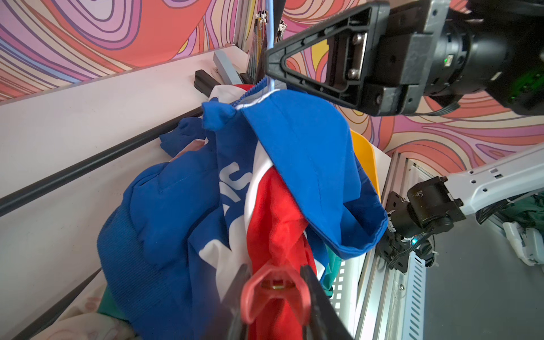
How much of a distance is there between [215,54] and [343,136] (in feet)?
1.811

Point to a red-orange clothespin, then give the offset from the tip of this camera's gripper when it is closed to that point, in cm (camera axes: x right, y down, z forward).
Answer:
(250, 294), offset (-0.9, -0.4, -2.1)

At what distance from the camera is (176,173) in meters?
0.177

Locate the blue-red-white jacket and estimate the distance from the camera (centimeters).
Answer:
(300,152), 12.8 centimeters

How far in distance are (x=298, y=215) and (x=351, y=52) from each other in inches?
4.81

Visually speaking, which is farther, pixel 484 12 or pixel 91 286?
pixel 91 286

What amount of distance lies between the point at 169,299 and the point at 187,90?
0.496m

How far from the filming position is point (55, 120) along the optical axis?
363 mm

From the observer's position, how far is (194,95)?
0.522 m

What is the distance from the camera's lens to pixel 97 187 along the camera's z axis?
318 mm

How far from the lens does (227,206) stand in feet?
0.524

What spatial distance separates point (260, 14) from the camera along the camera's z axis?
1.578ft

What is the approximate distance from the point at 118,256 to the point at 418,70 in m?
0.270

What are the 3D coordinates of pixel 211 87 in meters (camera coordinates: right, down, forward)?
(-0.165, -0.202, 0.514)

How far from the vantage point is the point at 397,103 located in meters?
0.138

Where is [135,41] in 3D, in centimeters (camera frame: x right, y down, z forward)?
(-36.3, -31.0, 50.0)

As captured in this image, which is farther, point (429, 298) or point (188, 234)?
point (429, 298)

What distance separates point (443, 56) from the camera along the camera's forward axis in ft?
0.474

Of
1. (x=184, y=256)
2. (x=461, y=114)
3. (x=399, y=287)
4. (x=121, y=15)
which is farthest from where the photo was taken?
(x=461, y=114)
